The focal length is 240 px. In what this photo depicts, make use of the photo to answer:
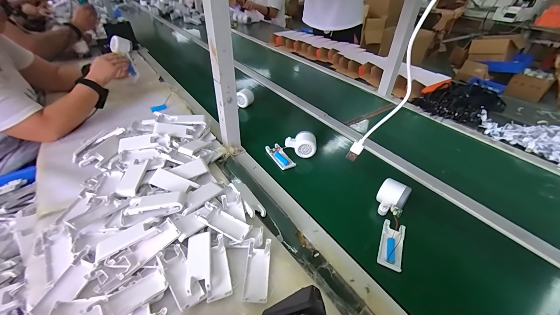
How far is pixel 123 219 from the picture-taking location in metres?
0.44

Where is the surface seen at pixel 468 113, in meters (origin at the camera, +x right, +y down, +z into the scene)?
(0.681, -0.161, 0.889)

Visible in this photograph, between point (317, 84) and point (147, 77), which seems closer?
point (147, 77)

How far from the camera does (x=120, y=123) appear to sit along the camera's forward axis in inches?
30.29

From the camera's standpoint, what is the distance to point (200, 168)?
553 mm

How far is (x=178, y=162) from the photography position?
1.843 ft

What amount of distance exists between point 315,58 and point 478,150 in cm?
93.5

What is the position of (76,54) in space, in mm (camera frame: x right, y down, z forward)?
(-1069, -540, 1279)

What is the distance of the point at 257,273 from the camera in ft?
1.31

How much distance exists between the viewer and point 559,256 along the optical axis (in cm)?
47.7

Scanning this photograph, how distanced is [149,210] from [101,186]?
14.6 cm

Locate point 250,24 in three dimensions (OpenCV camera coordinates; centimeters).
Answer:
(-25.9, -116.7, 215.4)

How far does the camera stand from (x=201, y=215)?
45.3 cm

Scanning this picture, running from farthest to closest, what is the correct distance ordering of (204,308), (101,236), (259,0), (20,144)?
1. (259,0)
2. (20,144)
3. (101,236)
4. (204,308)

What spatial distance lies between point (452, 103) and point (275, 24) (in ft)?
6.71

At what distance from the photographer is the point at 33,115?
2.026 feet

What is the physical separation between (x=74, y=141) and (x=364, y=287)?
0.79 meters

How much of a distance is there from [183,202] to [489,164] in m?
0.82

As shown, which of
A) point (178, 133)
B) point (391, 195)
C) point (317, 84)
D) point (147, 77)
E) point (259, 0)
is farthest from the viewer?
point (259, 0)

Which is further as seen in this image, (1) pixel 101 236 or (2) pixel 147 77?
(2) pixel 147 77

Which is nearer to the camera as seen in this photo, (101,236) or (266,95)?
(101,236)

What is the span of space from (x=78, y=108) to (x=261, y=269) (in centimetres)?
75.2

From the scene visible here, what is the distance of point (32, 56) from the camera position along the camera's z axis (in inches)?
33.07
